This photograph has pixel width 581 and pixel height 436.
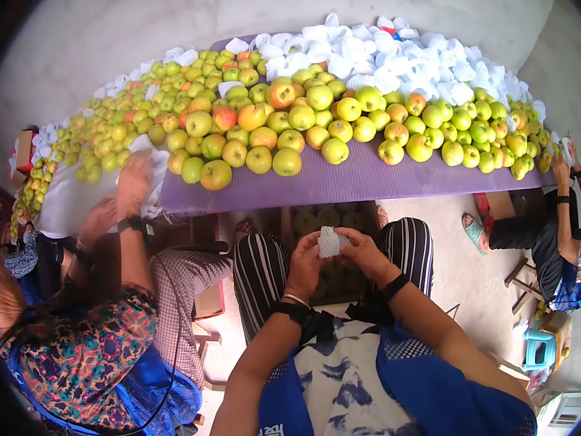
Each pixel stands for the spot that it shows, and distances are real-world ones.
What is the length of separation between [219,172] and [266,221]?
454 millimetres

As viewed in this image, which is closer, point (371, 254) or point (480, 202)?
point (371, 254)

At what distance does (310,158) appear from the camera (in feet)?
1.700

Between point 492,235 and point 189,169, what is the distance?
47.79 inches

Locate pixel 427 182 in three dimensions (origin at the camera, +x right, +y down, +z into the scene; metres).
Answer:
(0.345, -0.090, 0.485)

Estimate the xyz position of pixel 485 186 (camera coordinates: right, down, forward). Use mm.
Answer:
(576, -93, 466)

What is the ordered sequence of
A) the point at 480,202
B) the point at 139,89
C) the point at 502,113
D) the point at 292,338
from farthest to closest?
1. the point at 480,202
2. the point at 139,89
3. the point at 502,113
4. the point at 292,338

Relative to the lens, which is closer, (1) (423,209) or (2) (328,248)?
(2) (328,248)

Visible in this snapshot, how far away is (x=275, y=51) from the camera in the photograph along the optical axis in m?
0.583

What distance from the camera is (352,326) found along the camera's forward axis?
39.1cm

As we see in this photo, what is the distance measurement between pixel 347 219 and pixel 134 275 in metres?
0.690

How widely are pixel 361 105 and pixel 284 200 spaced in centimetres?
30.0

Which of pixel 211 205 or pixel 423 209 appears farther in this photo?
pixel 423 209

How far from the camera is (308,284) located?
0.409 meters

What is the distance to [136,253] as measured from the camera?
1.190 feet

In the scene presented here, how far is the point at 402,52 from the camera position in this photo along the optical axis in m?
0.511

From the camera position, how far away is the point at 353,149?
51.6 cm

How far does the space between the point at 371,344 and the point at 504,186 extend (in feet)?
2.130

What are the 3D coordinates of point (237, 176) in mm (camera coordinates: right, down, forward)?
(-129, -101, 522)

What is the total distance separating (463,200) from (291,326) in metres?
1.108

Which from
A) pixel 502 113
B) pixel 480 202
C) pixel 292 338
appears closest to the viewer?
pixel 292 338

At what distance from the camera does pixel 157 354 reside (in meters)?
0.394

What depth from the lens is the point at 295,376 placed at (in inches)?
8.47
